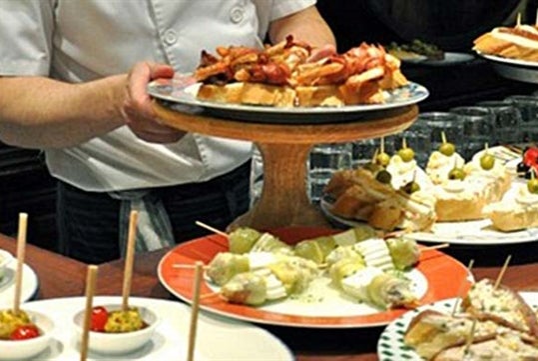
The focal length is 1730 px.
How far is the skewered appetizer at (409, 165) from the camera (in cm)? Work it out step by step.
Endpoints: (403, 138), (430, 186)
Actual size ≈ 6.0 cm
Size in the image = √((430 − 403)² + (186 − 138)²) = 55 px
Distance from the camera = focal length × actual size / size in the image = 1730 × 6.0 / 55 = 188.7 cm
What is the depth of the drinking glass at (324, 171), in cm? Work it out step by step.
Endpoints: (318, 145), (318, 202)
Actual size ≈ 6.8 cm
Size in the image = 202 − 145 = 57 px
Distance from the camera = focal length × actual size / size in the image = 1730 × 6.8 / 57 = 206.4 cm
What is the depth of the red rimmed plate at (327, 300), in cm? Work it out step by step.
Endpoints: (157, 276), (473, 276)
Actual size ≈ 28.6 cm
Size in the image = 473 − 157 = 316 px
Distance from the camera = focal length × actual size / size in the image = 1730 × 28.6 / 316 = 156.6 cm
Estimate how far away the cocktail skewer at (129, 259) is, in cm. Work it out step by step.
Endpoints: (135, 210), (124, 309)
Actual size ≈ 8.4 cm
Size in the image = √((135 − 124)² + (309 − 210)²) = 100 px
Distance from the camera = focal length × actual size / size in the image = 1730 × 8.4 / 100 = 145.3 cm
